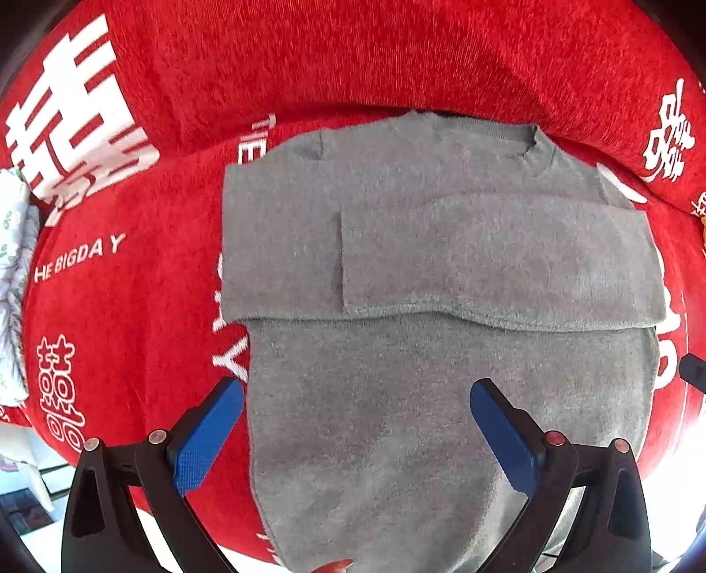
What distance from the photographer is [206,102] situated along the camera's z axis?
7.96 inches

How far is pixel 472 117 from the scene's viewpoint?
226 millimetres

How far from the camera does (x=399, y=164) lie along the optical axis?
0.704 ft

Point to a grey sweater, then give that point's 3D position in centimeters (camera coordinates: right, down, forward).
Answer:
(441, 273), at (5.9, -1.8, 17.9)

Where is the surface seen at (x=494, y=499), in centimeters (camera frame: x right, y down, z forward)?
(10.5, 15.0, 14.4)

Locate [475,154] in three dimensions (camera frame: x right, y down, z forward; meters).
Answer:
(0.117, -0.142, 0.219)

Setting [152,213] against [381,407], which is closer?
[381,407]

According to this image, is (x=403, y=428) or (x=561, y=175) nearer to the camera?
(x=403, y=428)

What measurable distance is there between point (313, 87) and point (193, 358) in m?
0.271

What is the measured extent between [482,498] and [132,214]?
0.473m

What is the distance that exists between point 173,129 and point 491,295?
0.408 m

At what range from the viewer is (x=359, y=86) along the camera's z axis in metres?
0.200

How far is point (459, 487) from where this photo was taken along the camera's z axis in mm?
151

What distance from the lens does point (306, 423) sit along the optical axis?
16.9 cm

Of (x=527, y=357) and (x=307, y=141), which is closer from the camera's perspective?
(x=527, y=357)

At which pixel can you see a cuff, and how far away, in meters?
(349,260), 0.185 meters

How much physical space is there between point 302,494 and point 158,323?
0.205m

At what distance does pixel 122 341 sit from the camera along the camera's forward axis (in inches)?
8.54

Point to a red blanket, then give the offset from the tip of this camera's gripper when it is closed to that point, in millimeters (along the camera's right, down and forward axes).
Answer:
(133, 309), offset (-245, -24, 98)

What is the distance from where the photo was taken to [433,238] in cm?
18.8
